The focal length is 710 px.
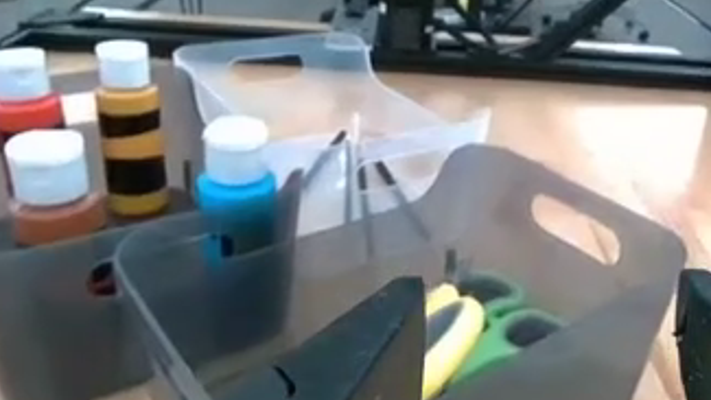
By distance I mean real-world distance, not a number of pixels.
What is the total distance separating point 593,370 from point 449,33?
0.562m

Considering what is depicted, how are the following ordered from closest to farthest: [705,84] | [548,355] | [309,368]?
[309,368], [548,355], [705,84]

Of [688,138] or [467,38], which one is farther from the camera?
[467,38]

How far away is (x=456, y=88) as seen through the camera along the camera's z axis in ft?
2.259

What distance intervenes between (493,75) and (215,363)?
48.4 centimetres

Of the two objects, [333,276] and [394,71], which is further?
[394,71]

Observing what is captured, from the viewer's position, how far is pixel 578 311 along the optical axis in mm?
319

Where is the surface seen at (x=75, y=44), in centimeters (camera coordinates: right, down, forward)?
(-27.9, -15.8, 77.1)

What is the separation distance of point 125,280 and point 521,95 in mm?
502

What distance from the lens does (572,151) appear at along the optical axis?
0.554 m

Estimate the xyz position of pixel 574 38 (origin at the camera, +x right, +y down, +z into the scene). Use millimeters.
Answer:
(235, -174, 731)

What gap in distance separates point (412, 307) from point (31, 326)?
24.1cm

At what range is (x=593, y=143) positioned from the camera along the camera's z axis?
57.3cm

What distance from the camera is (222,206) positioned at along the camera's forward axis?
0.326m

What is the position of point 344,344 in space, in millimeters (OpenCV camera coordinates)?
(-1, 16, 83)

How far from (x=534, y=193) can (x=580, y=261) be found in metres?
0.042

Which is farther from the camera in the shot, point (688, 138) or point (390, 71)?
point (390, 71)

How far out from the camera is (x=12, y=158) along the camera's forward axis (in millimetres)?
305

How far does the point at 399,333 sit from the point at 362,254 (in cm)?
26.4

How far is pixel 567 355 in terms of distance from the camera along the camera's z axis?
0.239m

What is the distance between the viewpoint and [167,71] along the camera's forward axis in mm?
464

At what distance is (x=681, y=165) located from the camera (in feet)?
1.744

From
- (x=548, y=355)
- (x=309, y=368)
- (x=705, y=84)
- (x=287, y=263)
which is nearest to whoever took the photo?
(x=309, y=368)
